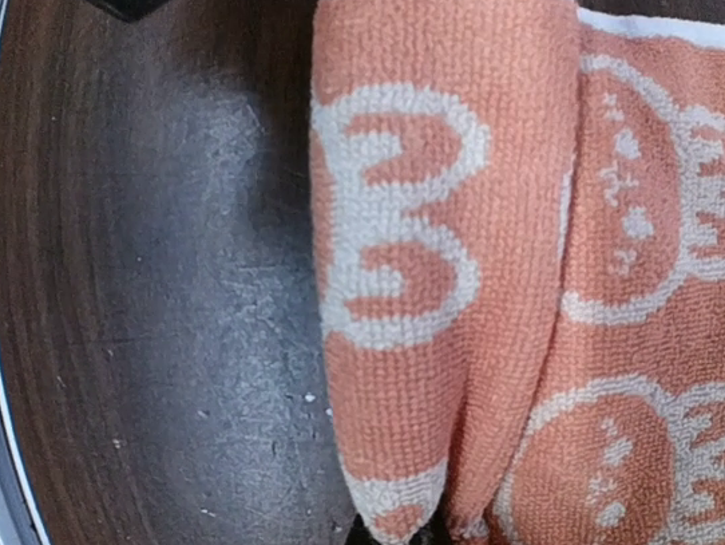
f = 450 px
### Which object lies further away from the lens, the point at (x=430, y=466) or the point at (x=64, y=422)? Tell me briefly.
The point at (x=64, y=422) is further away.

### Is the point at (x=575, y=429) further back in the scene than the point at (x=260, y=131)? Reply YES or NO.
NO.

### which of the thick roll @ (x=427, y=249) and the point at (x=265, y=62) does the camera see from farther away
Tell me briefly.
The point at (x=265, y=62).

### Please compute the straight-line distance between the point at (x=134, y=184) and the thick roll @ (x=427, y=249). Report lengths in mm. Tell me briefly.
84 millimeters or so.

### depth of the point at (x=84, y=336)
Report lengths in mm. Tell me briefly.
The point at (x=84, y=336) sits about 114 millimeters away.

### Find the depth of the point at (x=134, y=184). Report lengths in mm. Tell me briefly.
Depth: 108 millimeters.

